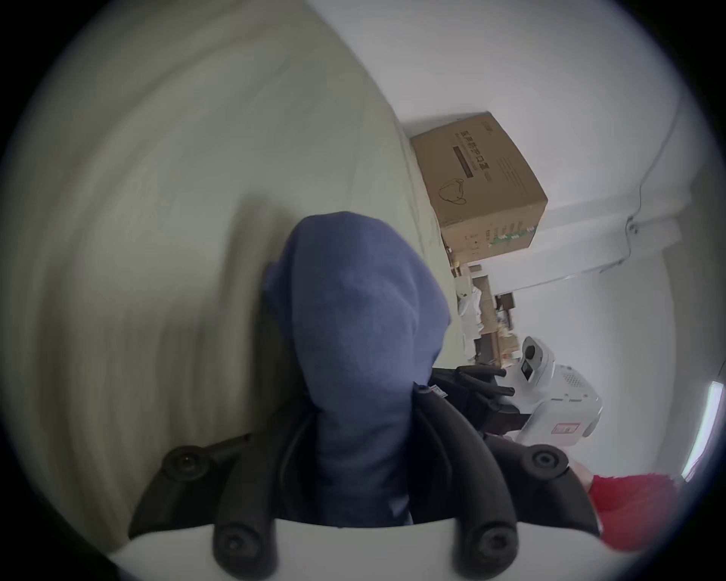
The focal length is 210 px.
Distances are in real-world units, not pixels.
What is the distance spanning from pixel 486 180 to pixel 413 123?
0.491m

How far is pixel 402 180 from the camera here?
0.376 m

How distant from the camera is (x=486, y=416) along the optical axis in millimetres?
151

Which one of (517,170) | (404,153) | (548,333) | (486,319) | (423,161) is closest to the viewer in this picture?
(404,153)

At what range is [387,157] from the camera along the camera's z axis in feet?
1.042

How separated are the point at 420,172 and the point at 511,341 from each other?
98.25 inches

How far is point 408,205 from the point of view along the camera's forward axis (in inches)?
14.48

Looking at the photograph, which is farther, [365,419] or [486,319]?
[486,319]

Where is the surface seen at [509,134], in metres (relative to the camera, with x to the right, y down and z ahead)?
(0.867, -0.926, 0.847)

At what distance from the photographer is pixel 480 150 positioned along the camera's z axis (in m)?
0.754

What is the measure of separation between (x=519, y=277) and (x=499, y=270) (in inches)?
12.80

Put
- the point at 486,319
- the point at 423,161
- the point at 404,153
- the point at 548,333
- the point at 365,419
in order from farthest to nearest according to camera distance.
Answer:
the point at 548,333
the point at 486,319
the point at 423,161
the point at 404,153
the point at 365,419

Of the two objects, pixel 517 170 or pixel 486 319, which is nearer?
pixel 517 170

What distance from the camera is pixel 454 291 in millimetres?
769

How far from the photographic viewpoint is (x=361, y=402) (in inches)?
2.85

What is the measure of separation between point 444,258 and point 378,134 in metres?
0.475

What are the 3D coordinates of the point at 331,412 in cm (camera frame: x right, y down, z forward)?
(-1.2, 4.6, 7.3)

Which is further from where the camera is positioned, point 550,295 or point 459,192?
point 550,295

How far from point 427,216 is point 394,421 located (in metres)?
0.588

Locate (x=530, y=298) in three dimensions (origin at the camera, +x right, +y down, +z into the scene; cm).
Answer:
(240.7, 9.8, 249.6)

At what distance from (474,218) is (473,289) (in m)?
0.324

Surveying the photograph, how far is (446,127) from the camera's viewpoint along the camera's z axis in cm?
85.6

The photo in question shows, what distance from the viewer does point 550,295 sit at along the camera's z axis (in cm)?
234.0
